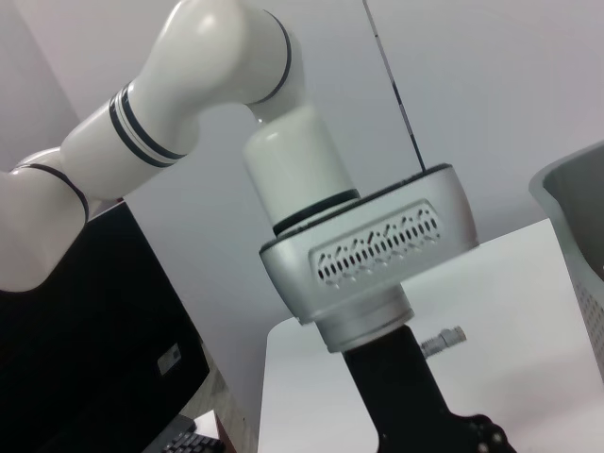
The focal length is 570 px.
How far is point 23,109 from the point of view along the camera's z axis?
231.4cm

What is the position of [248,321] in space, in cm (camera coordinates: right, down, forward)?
(-8.8, 13.7, 85.6)

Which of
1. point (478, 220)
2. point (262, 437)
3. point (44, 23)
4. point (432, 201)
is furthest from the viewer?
point (478, 220)

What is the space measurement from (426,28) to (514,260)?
0.309 m

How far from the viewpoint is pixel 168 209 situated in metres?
0.795

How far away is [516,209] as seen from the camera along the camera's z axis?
81.9 cm

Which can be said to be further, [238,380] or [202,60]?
[238,380]

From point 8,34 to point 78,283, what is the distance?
6.050 ft

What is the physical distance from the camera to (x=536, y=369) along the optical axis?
0.527 m

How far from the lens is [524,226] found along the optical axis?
829 mm

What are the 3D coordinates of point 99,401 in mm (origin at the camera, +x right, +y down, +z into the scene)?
(-297, 245, 823)

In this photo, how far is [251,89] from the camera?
37.9 cm

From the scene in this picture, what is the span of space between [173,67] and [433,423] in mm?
278

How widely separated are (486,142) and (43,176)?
1.853 feet

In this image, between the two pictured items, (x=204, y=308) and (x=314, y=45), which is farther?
(x=204, y=308)

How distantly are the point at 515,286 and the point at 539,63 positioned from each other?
0.292 metres

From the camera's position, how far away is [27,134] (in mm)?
2338

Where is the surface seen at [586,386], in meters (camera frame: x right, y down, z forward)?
(0.234, 0.131, 0.484)

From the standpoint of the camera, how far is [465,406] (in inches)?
20.50

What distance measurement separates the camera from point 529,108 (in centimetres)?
76.0

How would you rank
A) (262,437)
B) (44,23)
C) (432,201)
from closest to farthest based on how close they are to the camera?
(432,201) < (262,437) < (44,23)

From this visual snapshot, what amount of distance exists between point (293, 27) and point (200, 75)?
397 millimetres

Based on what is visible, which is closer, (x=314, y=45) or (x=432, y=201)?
(x=432, y=201)
